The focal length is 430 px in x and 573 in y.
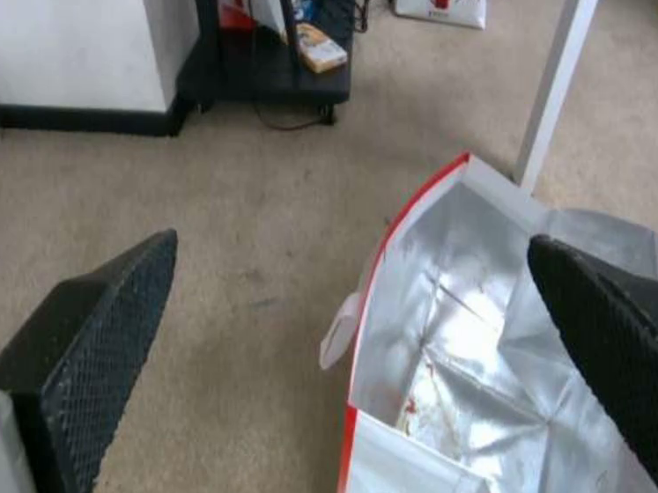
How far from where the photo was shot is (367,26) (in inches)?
53.55

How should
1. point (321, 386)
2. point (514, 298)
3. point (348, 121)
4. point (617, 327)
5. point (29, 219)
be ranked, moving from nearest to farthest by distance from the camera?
point (617, 327) → point (514, 298) → point (321, 386) → point (29, 219) → point (348, 121)

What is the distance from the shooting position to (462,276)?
0.56m

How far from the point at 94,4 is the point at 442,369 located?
2.782 ft

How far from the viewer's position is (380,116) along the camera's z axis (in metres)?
1.07

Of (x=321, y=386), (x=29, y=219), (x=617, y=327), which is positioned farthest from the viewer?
(x=29, y=219)

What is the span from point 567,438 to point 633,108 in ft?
2.87

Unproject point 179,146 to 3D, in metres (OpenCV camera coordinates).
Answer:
(-0.349, -0.174, 0.975)

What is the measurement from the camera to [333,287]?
2.485 feet

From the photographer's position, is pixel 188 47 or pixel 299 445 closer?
pixel 299 445

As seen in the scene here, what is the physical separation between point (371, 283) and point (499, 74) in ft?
3.35

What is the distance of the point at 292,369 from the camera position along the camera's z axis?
66.4cm

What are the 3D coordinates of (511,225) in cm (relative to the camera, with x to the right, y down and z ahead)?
(19.3, -1.7, 45.9)

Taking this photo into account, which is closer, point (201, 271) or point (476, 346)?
point (476, 346)

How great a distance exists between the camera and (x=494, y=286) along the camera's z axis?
52.7 cm

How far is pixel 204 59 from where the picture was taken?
1.04 m

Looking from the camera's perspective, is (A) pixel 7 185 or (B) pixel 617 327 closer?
(B) pixel 617 327

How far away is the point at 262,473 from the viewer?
563 millimetres

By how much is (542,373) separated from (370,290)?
1.029ft

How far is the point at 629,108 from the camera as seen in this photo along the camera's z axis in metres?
1.10

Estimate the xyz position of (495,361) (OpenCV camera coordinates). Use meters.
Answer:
(0.228, 0.118, 0.598)

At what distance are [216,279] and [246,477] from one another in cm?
28.6

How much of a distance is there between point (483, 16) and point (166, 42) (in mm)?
970
